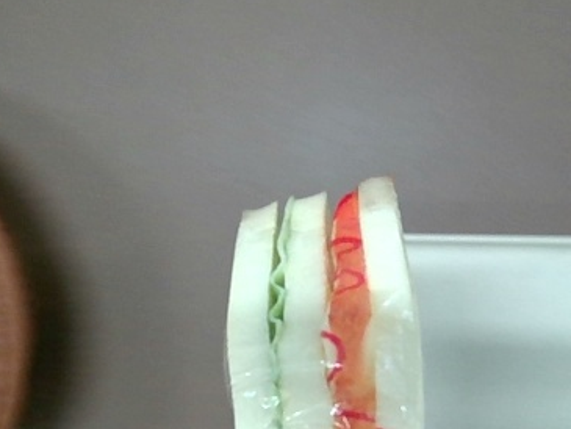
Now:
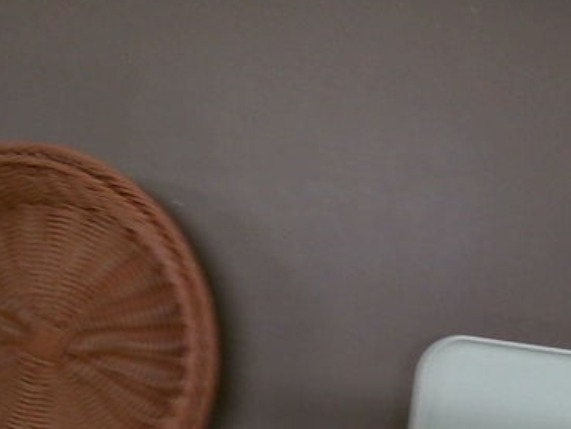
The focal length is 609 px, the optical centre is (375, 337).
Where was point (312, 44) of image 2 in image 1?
out of view
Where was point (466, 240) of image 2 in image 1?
[346, 104]
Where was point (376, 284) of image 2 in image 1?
[235, 181]
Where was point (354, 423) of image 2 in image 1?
hidden
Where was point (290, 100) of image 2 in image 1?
out of view
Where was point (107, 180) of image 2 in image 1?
out of view
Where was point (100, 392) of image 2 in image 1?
out of view
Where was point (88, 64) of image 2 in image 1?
out of view
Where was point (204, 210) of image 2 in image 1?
out of view
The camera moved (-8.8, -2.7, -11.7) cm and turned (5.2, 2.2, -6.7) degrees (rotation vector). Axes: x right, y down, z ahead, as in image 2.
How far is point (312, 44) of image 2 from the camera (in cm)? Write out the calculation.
Match in image 1: out of view, so can't triangulate
Depth by eye: about 46.8 cm
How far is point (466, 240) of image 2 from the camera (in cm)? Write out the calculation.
Match in image 1: (346, 104)
Lens distortion: small
Corrected for the turn = (346, 104) rotated by (-5.2, -2.2, 6.7) degrees = (347, 162)
Parallax in x = 347 - 466 = -119 px
Pixels from centre = 347 - 375 = -28 px
Depth = (focal length * move right - pixels from centre * move ahead) / parallax = (609 * (-8.8) - (-28) * (-11.7)) / (-119) = (-5359.2 - 327.6) / (-119) = -5686.8 / (-119) = 47.8 cm
